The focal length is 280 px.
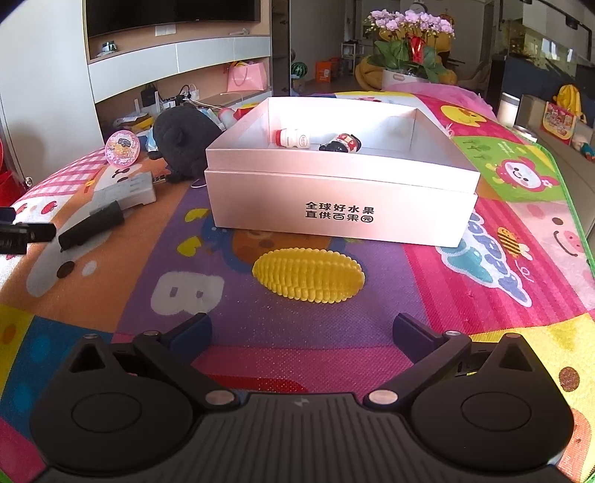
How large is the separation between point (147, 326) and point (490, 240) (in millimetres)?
290

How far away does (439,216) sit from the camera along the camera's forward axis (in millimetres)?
181

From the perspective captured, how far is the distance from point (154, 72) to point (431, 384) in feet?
5.191

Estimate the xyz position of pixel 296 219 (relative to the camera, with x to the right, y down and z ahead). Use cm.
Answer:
(-0.4, -2.2, 19.9)

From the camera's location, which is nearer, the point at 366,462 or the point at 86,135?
the point at 366,462

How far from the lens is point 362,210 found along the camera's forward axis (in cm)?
18.7

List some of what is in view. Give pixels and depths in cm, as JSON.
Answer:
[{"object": "dark figurine", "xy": [340, 143], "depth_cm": 28.1}, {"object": "open pink box", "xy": [342, 200], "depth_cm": 18.4}, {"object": "flower pot", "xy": [405, 60], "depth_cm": 93.6}, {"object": "small white bottle", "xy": [293, 138], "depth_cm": 32.8}, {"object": "black cylinder", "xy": [93, 224], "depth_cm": 20.4}, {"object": "yellow toy corn", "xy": [308, 275], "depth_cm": 14.9}]

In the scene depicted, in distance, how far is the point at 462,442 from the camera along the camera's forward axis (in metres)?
0.037

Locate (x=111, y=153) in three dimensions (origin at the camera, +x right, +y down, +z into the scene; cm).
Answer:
(-26.7, -13.6, 30.5)

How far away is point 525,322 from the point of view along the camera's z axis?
0.148m

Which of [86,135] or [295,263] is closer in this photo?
[295,263]

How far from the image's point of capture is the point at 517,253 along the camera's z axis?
0.706 ft

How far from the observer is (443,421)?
44 millimetres

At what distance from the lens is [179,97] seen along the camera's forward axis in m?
1.542

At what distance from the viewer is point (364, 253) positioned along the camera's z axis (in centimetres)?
19.5

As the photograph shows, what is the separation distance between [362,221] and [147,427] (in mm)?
177

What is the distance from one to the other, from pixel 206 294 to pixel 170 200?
135mm

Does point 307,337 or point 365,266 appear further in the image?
point 365,266
